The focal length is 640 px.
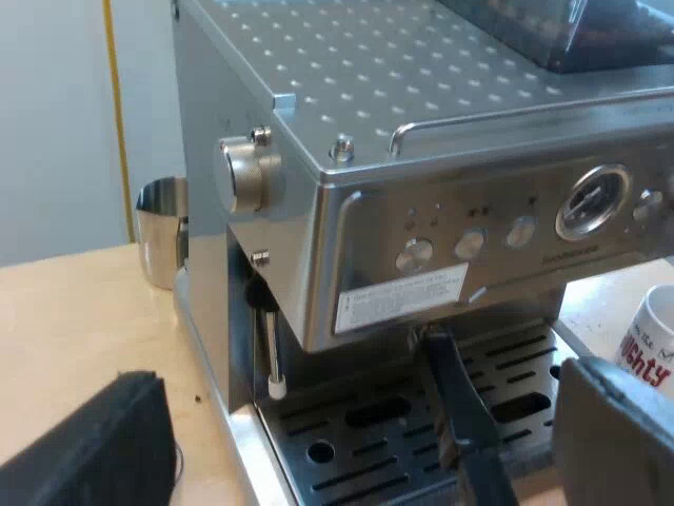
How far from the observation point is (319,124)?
265 millimetres

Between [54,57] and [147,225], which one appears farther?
[54,57]

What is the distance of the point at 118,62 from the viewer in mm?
869

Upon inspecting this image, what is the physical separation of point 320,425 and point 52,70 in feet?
2.030

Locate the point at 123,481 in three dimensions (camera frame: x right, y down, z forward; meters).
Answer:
(-0.034, 0.032, 0.097)

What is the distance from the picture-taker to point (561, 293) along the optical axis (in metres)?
0.571

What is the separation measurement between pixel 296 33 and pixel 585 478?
290mm

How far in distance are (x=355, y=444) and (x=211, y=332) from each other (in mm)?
134

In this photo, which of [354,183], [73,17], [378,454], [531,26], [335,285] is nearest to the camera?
[354,183]

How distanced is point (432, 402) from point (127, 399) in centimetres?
24.5

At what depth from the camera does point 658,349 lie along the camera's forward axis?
55.2 centimetres

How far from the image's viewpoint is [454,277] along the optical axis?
1.003 feet

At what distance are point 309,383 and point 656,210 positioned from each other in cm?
26.6

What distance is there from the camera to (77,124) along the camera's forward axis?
881 mm

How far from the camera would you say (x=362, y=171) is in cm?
24.1

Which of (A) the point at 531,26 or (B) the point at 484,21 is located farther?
(B) the point at 484,21

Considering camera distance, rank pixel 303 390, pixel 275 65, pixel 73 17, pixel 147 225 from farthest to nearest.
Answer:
pixel 73 17, pixel 147 225, pixel 303 390, pixel 275 65

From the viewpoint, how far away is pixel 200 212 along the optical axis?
0.439 m

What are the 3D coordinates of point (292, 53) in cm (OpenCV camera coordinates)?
(-2.6, -10.7, 31.7)

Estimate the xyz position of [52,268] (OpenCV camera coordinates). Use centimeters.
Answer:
(-29.4, -0.1, 64.7)

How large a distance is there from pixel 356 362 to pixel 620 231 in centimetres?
22.5

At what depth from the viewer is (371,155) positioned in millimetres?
249

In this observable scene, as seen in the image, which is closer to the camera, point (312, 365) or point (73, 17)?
point (312, 365)
